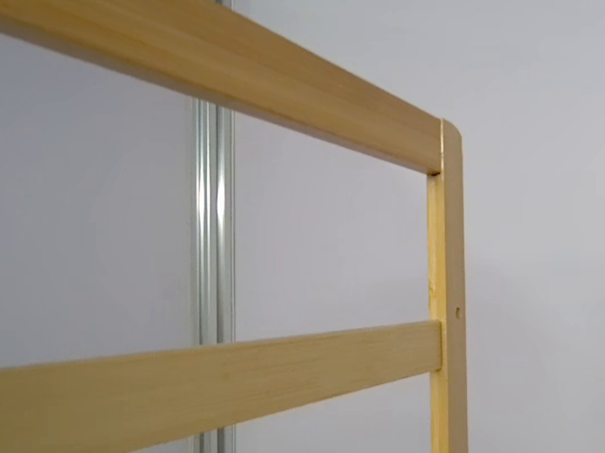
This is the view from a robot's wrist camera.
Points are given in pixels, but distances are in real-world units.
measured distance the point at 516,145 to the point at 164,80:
343mm
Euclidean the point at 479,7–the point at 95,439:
432mm
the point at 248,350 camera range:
151mm
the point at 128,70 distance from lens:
137mm
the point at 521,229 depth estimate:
414mm
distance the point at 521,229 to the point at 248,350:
320mm
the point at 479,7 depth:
453mm
